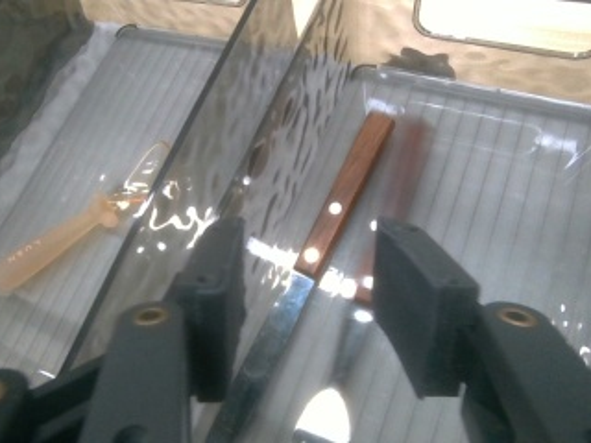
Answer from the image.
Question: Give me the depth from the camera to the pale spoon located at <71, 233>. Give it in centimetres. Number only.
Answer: 22.8

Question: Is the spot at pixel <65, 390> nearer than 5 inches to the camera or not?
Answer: yep

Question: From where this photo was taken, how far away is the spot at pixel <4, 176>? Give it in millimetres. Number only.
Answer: 246

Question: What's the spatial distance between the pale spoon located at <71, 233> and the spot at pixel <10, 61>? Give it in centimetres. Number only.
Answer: 12.0

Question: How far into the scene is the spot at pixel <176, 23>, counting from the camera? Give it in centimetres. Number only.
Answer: 28.1

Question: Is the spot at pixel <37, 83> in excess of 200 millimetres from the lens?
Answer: yep

